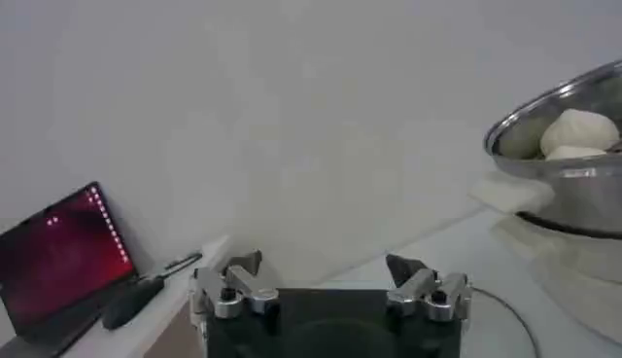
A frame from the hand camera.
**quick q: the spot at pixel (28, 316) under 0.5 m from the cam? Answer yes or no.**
No

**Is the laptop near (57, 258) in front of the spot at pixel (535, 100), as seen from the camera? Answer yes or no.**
No

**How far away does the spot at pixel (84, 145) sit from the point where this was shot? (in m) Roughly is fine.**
Approximately 0.74 m

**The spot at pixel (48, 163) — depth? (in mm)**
Approximately 760 mm

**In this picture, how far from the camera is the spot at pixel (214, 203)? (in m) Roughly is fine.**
Approximately 0.74 m

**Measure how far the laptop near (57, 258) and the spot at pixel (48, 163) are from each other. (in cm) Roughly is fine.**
Approximately 23 cm

